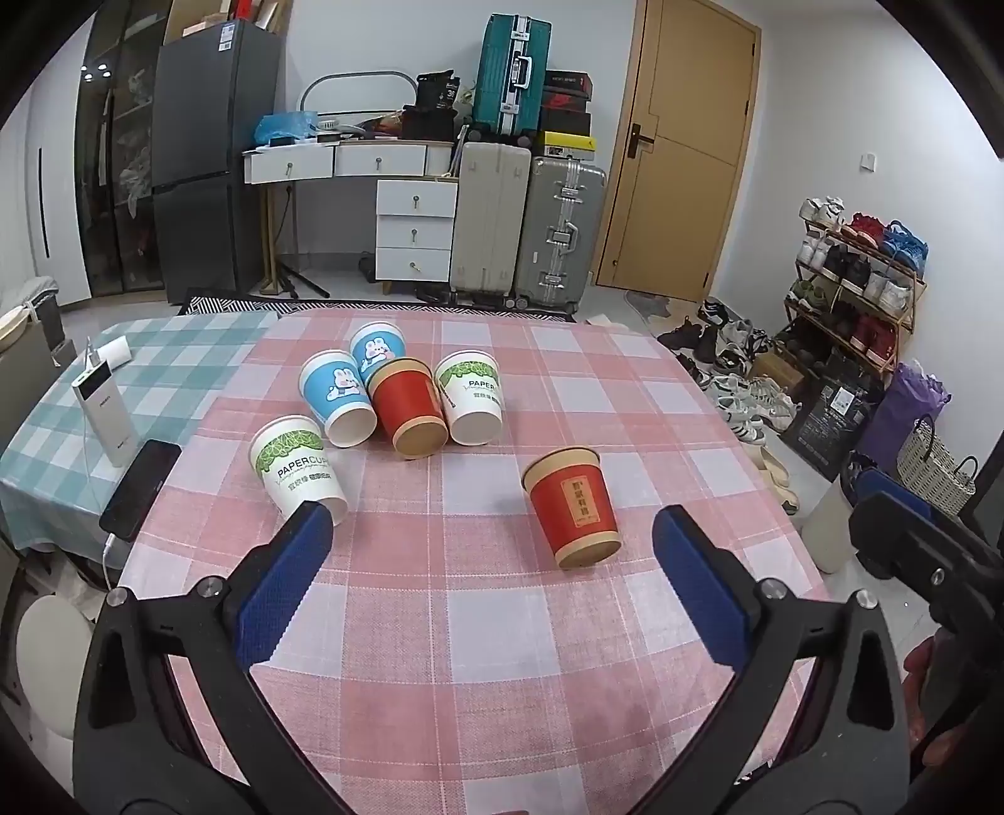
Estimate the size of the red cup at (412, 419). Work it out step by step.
Real span ≈ 11.7 cm
Edges: (391, 361), (426, 456)
Span in the image = √((426 − 391)² + (456 − 361)²) = 101 px
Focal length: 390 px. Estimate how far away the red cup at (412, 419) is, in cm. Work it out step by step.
Depth = focal length × real span / span in the image = 390 × 11.7 / 101 = 45.2 cm
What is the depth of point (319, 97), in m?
1.554
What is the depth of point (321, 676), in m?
0.226
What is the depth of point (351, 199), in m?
2.216
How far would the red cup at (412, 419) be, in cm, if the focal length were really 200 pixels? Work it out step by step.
Depth = focal length × real span / span in the image = 200 × 11.7 / 101 = 23.2 cm
